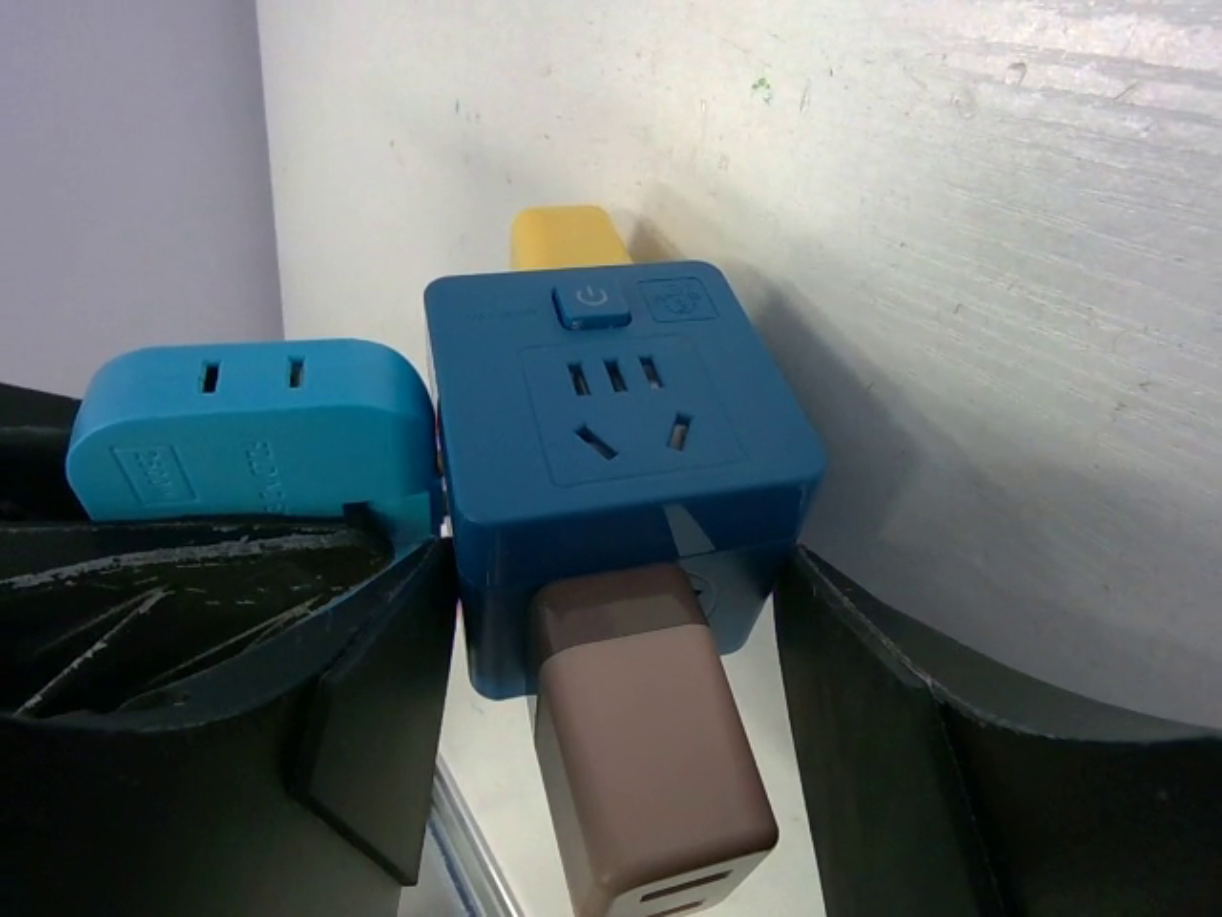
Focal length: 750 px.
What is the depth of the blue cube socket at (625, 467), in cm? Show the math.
True span ≈ 5.9 cm
Edge pixels: (449, 491), (820, 442)
Span in the image = √((820 − 449)² + (491 − 442)²) = 374 px
Distance = focal length × true span / span in the image = 750 × 5.9 / 374 = 11.8 cm
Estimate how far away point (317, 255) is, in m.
0.484
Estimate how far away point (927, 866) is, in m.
0.074
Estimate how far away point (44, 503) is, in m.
0.139
